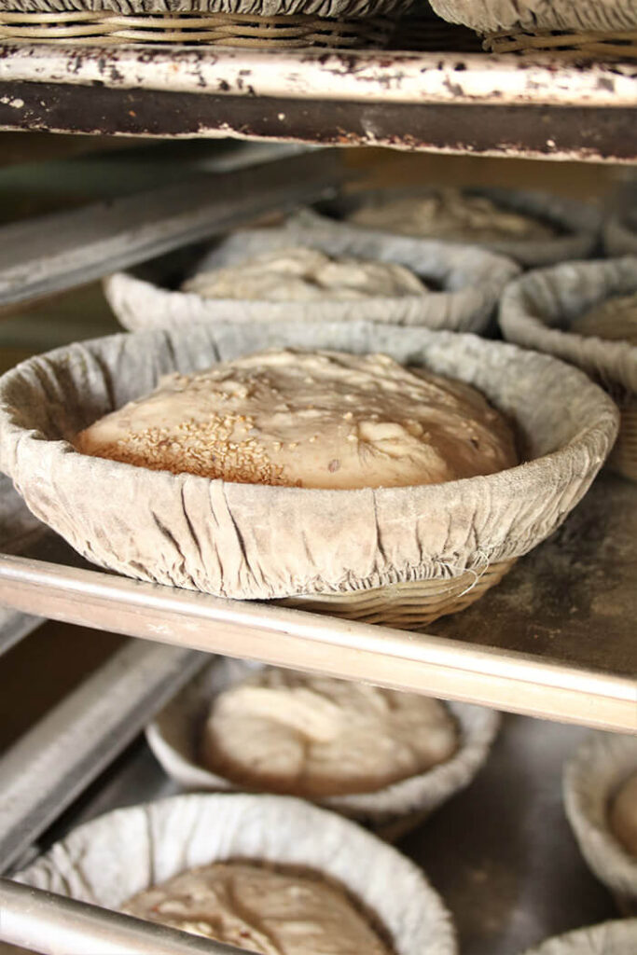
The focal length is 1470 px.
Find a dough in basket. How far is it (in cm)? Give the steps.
Pixel: (309, 426)
Opposite edges: (79, 434), (507, 426)
Span in the image = sqrt((507 - 79)^2 + (434 - 426)^2) = 428 px
Actual span: about 17.4 cm
Distance from the camera = focal length * actual span / span in the image = 1470 * 17.4 / 428 = 59.8 cm
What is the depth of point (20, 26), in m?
0.54
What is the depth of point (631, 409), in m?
0.67
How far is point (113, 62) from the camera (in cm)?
51.5
